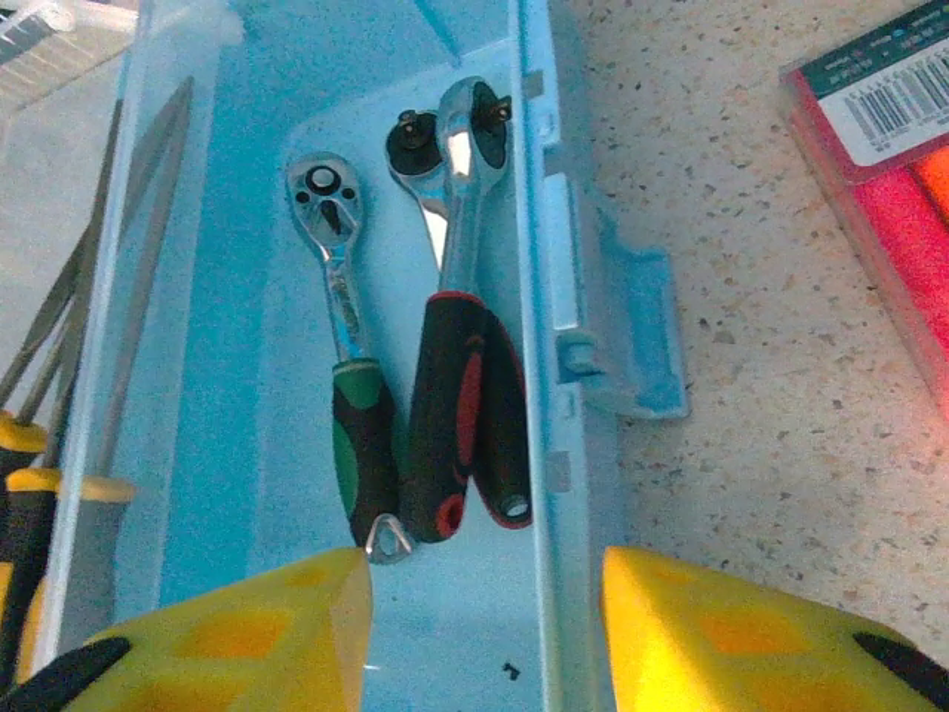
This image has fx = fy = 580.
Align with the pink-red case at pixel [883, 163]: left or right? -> right
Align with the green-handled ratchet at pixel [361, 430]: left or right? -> left
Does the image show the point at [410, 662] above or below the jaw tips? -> below
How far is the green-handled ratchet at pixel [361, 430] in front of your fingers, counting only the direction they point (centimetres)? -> 8.6
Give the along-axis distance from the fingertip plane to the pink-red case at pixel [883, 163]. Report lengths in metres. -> 0.075
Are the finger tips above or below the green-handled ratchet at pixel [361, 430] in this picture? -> below
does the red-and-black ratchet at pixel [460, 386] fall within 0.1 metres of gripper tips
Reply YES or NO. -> YES
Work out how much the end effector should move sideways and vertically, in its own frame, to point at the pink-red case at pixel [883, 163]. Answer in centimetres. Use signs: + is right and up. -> (9.4, 5.4)
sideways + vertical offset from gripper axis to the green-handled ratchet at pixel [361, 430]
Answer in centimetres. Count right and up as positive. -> (-3.8, -2.8)
